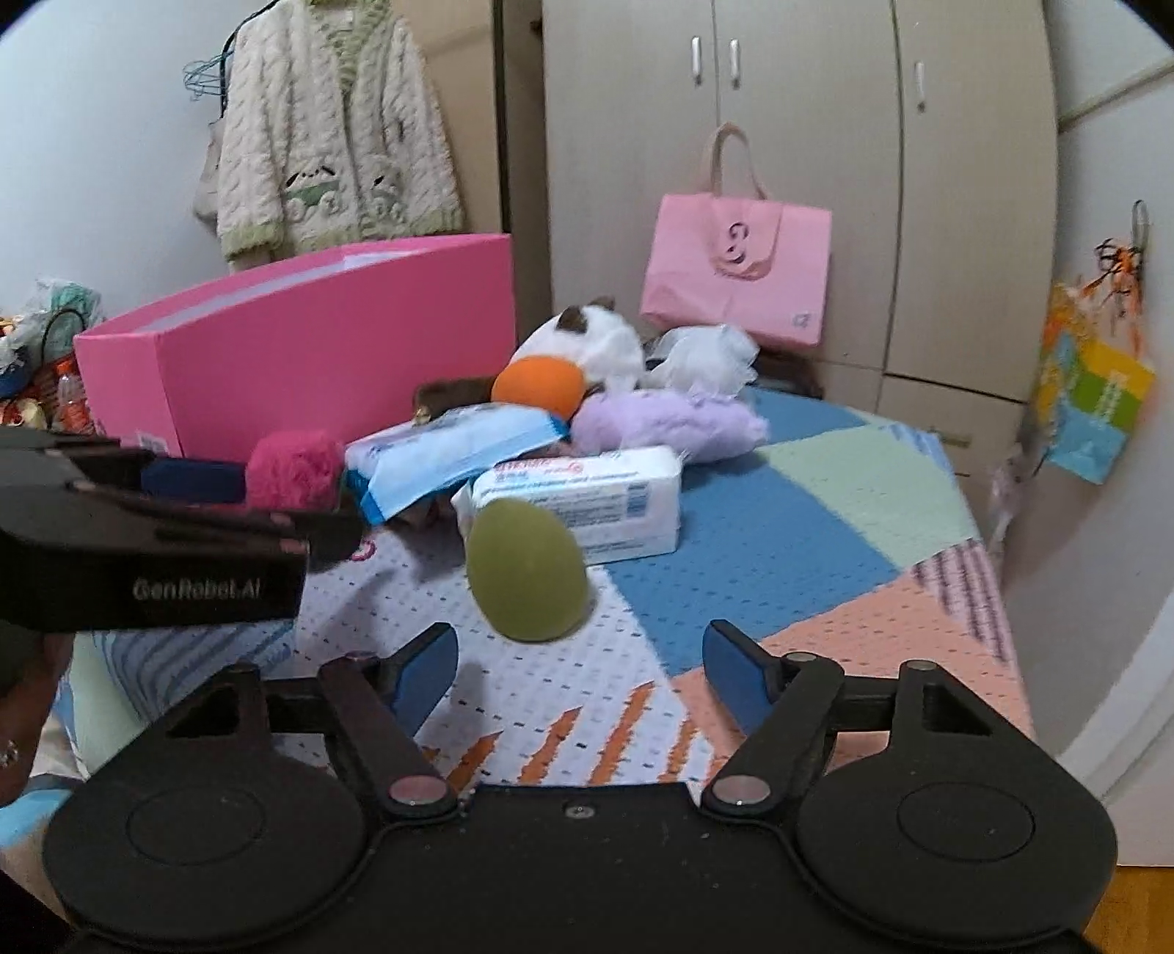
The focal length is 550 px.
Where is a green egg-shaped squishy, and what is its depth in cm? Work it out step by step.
Pixel: (529, 573)
Edges: (510, 498), (542, 642)
Apparent size = √((542 - 510)² + (642 - 498)²) = 148 px
True size ≈ 4.9 cm
Distance from the camera = focal length · true size / apparent size = 550 · 4.9 / 148 = 18.2 cm
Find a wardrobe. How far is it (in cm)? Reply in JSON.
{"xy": [793, 147], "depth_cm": 78.9}
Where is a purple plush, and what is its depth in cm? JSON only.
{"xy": [661, 423], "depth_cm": 23.0}
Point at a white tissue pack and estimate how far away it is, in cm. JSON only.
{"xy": [588, 500], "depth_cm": 19.8}
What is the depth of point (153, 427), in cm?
20.2
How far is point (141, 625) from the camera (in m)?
0.09
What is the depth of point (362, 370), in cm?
29.0
